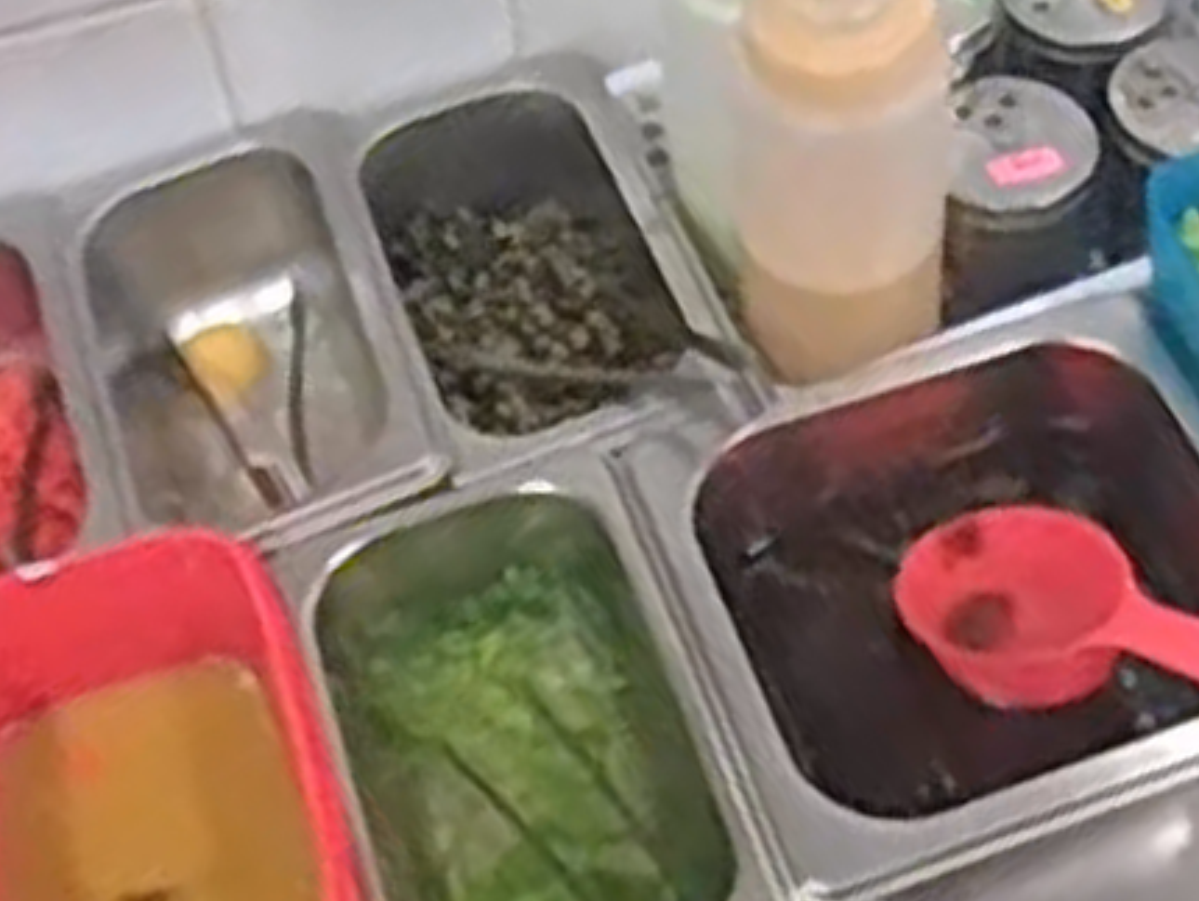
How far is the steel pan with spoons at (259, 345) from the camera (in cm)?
70.0
